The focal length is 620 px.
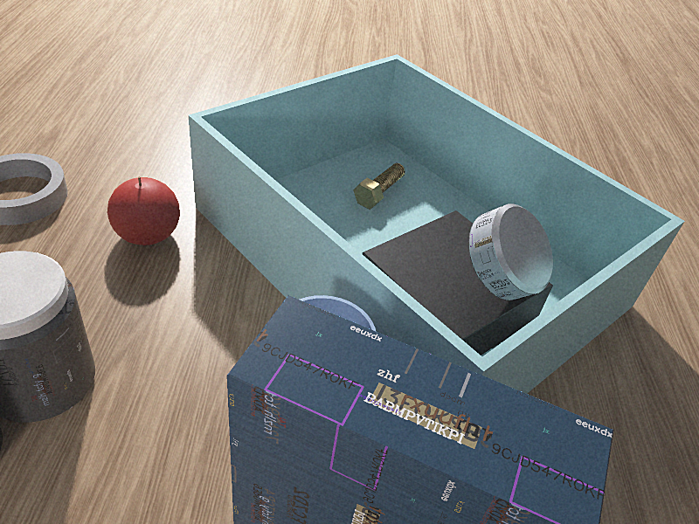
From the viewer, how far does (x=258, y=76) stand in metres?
0.965

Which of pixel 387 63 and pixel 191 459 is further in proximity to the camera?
pixel 387 63

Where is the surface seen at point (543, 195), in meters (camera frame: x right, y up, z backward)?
(0.217, 0.075, -0.696)

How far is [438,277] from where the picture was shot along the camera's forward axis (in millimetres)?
594

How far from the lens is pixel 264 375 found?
11.80 inches

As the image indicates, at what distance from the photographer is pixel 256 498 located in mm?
369

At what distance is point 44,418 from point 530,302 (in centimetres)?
43.6

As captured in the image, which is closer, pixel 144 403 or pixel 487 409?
pixel 487 409

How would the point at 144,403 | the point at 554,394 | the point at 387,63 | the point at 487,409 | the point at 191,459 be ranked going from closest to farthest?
the point at 487,409, the point at 191,459, the point at 144,403, the point at 554,394, the point at 387,63

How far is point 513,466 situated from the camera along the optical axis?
0.278 meters

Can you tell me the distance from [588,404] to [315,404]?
0.371 m

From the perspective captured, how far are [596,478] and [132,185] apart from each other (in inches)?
20.16

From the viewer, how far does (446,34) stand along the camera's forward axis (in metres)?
1.164

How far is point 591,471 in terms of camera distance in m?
0.281

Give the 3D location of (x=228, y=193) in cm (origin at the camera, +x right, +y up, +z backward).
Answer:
(-12.4, 7.0, -63.6)

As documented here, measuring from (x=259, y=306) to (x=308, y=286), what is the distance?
2.61 inches

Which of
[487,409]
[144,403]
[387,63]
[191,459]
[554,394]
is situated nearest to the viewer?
[487,409]

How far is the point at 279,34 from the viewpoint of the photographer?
1.086 meters

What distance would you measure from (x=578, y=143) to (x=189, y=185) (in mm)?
565

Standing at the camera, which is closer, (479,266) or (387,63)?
(479,266)

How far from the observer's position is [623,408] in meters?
0.572

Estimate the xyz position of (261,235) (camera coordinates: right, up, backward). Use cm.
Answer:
(-8.7, 2.6, -61.5)

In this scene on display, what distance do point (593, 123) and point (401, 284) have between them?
56.3cm
